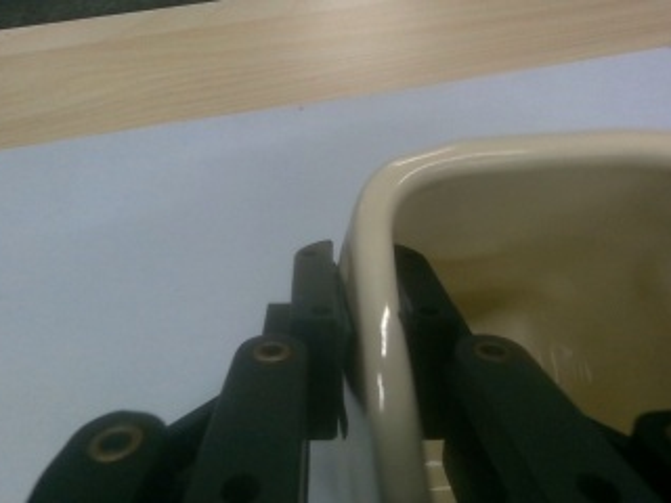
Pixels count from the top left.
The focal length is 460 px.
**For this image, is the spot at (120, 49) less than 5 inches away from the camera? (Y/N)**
N

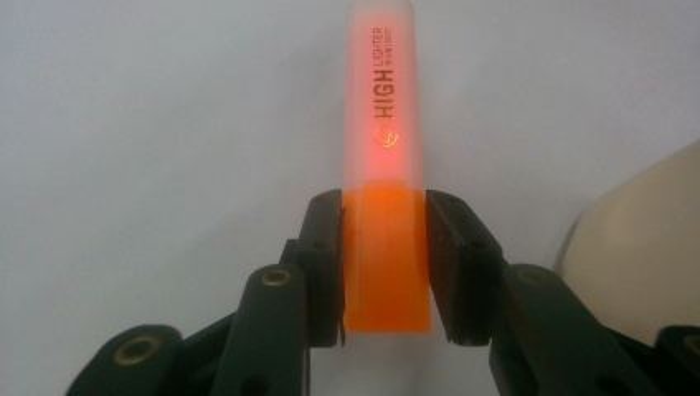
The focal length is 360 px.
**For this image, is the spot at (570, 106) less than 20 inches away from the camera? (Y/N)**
Y

